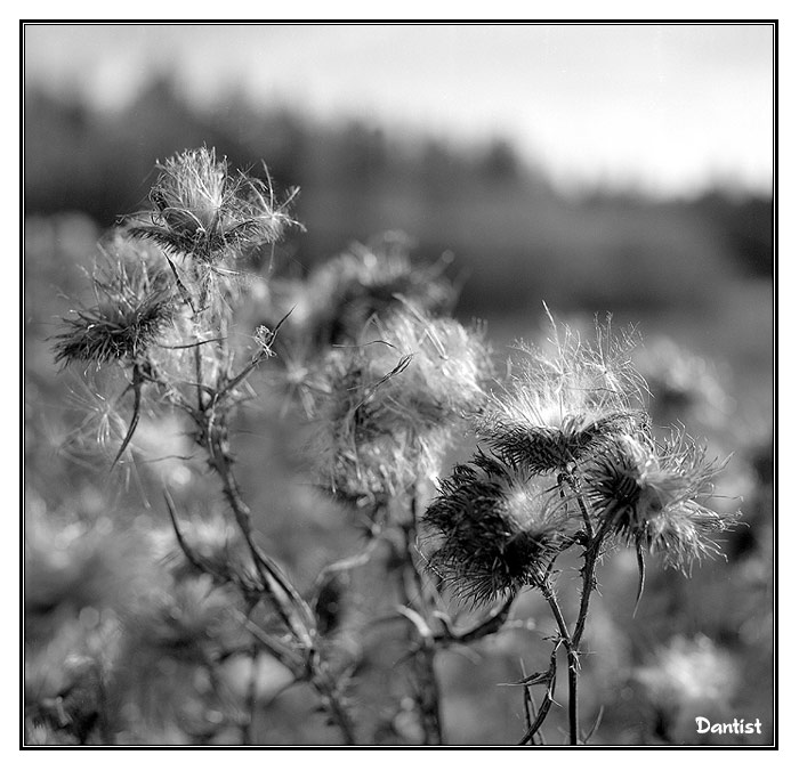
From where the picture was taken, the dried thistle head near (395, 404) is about 39.5cm away.
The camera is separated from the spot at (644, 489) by 35.4cm.
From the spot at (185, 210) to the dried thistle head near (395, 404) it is 8.0cm.
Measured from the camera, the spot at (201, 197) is 37.4cm away.
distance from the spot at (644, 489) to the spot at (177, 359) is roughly 13.3cm
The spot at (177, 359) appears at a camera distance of 38.7cm.
